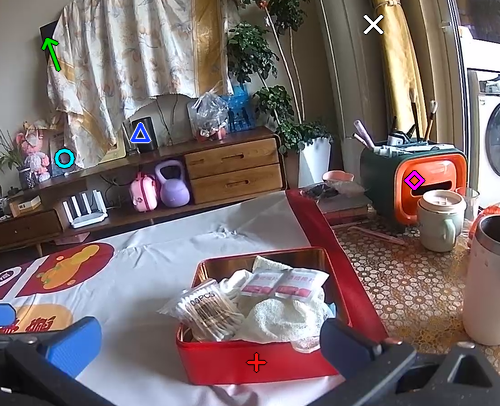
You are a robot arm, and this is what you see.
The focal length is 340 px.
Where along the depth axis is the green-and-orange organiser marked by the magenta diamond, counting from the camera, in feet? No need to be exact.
2 feet
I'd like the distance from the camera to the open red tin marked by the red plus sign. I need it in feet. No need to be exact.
1 foot
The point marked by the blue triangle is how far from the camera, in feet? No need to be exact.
7 feet
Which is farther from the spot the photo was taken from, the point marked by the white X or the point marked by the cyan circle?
The point marked by the cyan circle
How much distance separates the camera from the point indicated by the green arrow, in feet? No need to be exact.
6 feet
